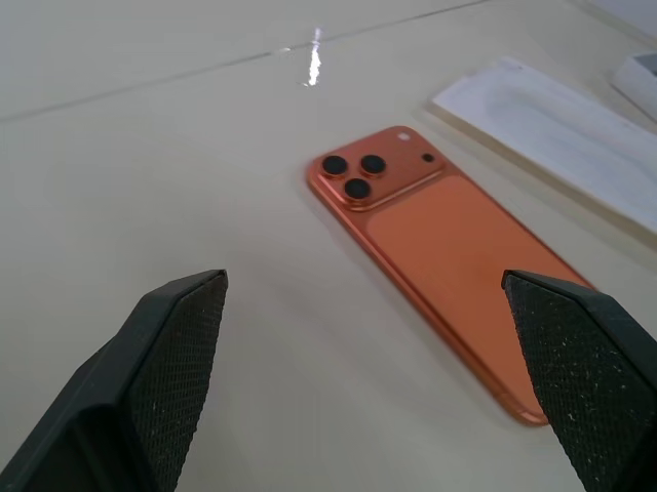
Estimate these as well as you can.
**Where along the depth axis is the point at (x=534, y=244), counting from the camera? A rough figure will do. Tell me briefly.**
Around 187 millimetres.

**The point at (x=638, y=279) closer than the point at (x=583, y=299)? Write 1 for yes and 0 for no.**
0

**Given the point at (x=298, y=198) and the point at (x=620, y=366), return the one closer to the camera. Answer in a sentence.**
It looks like the point at (x=620, y=366) is nearer.

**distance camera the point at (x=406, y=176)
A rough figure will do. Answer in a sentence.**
That's 204 millimetres.

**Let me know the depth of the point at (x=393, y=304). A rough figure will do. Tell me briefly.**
170 millimetres.

